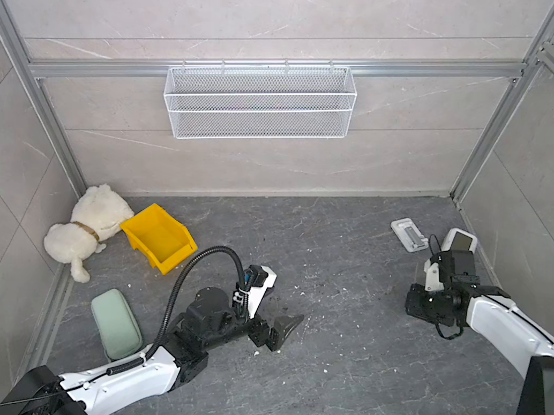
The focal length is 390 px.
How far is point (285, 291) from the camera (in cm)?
101.6
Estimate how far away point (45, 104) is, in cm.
99.2
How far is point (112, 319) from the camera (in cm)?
93.0
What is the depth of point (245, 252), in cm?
109.4
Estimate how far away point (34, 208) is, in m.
0.996
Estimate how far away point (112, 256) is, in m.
1.091
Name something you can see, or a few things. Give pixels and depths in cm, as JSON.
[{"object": "white plush dog toy", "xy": [98, 212], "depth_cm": 107.3}, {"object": "white wire mesh basket", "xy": [206, 106], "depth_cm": 90.5}]
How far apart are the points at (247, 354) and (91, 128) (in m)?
0.743
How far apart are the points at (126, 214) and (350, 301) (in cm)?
64.9
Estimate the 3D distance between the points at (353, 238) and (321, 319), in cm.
28.5
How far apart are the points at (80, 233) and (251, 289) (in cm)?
58.9
